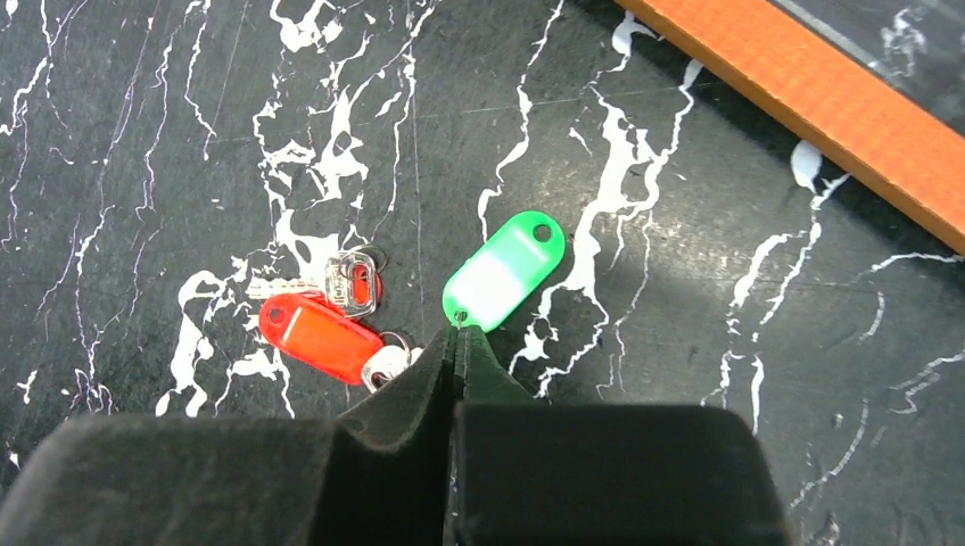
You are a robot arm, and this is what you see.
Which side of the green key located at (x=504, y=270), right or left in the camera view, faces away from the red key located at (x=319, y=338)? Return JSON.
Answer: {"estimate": "right"}
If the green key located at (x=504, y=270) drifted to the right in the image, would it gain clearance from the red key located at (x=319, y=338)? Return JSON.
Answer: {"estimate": "yes"}
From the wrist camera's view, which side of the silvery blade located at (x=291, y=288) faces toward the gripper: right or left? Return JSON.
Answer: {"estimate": "right"}
